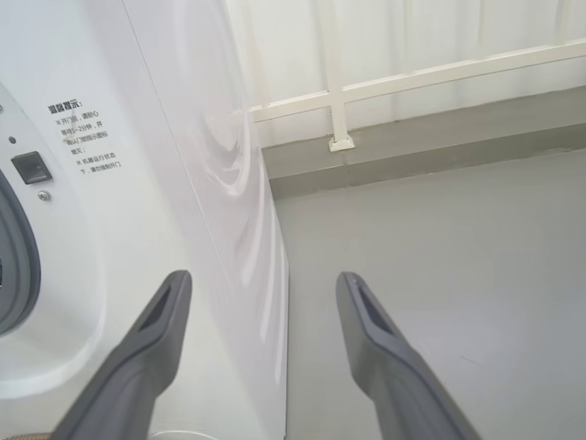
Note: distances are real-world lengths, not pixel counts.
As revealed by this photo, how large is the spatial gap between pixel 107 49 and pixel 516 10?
1046 millimetres

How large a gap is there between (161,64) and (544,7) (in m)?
1.033

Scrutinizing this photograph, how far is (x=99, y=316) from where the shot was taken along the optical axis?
301 millimetres

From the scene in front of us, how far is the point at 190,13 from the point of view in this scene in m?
0.331

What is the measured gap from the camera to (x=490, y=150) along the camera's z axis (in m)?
0.965

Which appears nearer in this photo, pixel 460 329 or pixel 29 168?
pixel 29 168

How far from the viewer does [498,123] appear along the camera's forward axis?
1011mm

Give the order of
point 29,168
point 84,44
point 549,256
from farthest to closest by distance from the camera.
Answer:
point 549,256 > point 29,168 > point 84,44

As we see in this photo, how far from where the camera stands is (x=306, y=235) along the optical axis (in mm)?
867

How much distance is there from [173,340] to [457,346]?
587mm

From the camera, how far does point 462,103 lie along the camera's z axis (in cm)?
111.7

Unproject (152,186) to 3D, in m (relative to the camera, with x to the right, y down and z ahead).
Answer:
(-0.091, -0.021, 0.227)

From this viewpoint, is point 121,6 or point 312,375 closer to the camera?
point 121,6

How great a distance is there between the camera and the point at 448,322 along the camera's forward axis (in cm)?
61.1

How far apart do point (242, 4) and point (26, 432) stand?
914 mm

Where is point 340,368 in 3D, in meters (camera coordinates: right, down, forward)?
(0.070, 0.230, 0.573)

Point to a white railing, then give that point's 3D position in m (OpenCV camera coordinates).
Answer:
(448, 71), at (0.384, -0.370, 0.960)

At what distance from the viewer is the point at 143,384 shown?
67 mm
